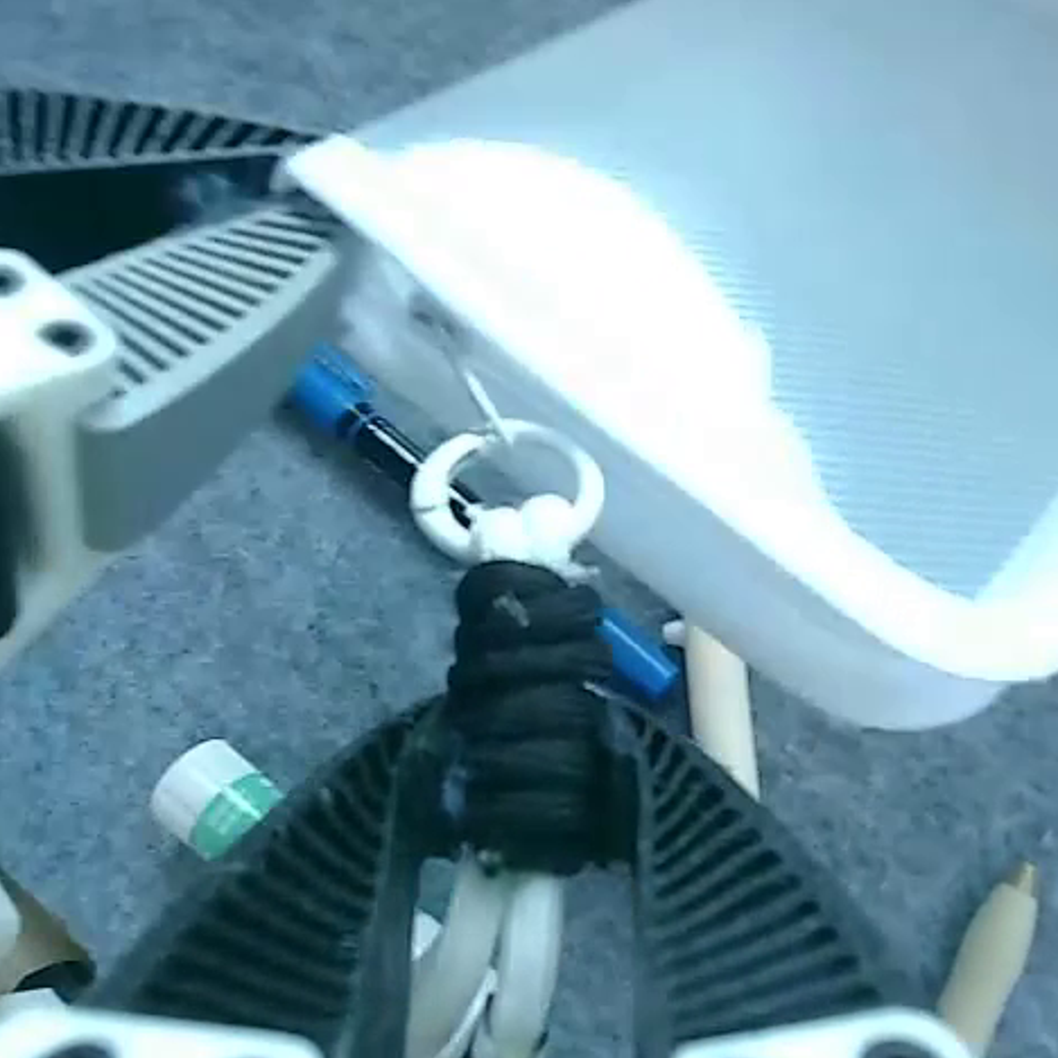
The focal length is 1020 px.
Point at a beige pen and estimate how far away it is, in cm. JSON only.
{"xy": [993, 952], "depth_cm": 18.9}
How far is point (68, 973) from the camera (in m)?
0.22
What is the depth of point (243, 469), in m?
0.26
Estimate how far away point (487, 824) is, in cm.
11.0
